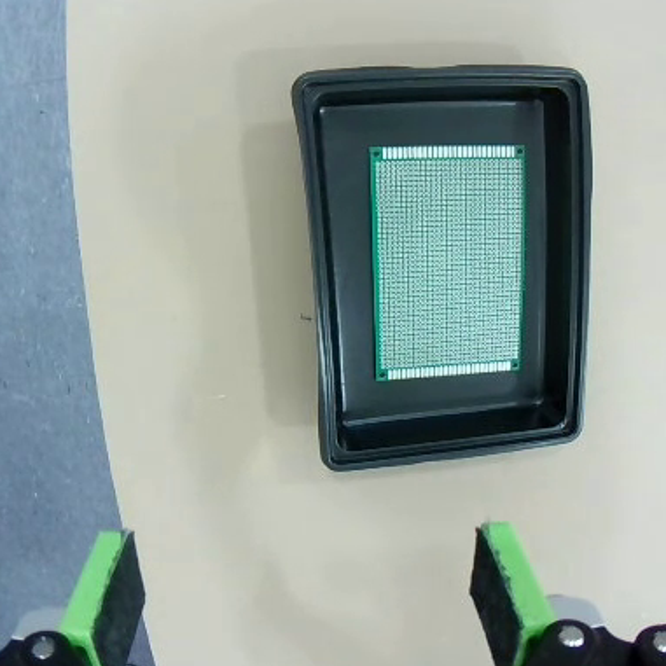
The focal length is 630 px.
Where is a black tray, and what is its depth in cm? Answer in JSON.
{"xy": [353, 111], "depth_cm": 28.7}
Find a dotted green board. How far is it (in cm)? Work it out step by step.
Pixel: (448, 203)
Endpoints: (447, 145), (453, 374)
Apparent span = √((453 - 447)² + (374 - 145)²) = 229 px
Physical span ≈ 11.9 cm
Depth = focal length · physical span / apparent span = 630 · 11.9 / 229 = 32.7 cm
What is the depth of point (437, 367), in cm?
32.8
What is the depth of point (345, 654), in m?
0.392
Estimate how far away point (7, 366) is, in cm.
124.1
